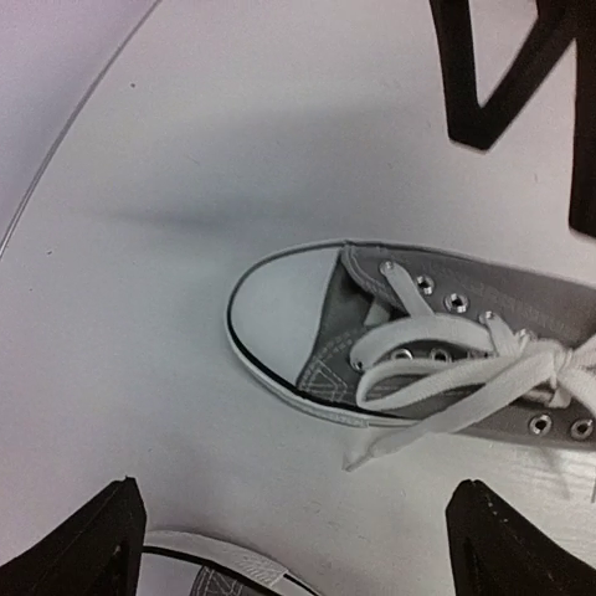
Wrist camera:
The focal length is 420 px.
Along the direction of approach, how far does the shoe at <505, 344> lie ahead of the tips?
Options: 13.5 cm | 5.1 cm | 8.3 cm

5.1 cm

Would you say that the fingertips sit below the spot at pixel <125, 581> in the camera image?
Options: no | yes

no

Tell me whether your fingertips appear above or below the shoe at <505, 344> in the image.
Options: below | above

below

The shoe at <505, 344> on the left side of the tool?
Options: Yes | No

No

